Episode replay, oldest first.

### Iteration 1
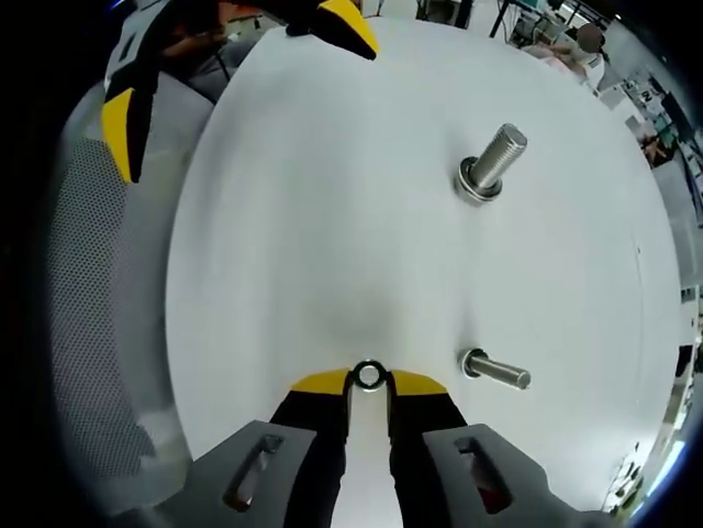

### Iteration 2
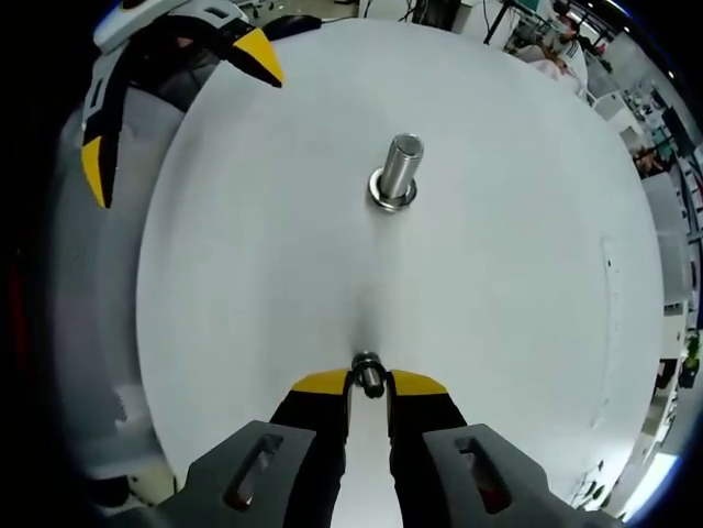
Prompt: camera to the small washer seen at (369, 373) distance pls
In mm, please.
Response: 119

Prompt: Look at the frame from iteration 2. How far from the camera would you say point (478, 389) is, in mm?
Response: 155

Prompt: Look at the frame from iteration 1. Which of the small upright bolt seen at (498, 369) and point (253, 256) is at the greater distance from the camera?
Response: point (253, 256)

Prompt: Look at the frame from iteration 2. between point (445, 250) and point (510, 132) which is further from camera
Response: point (510, 132)

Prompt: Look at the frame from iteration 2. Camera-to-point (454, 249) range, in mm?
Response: 173

